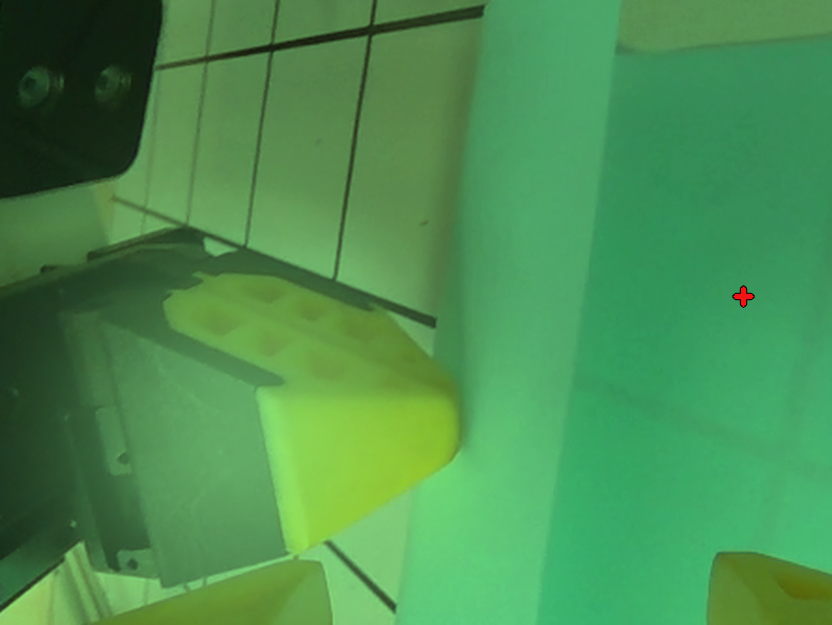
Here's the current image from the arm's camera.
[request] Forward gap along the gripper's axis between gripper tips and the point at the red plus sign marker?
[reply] approx. 0.075 metres
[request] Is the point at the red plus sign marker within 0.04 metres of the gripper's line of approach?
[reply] no
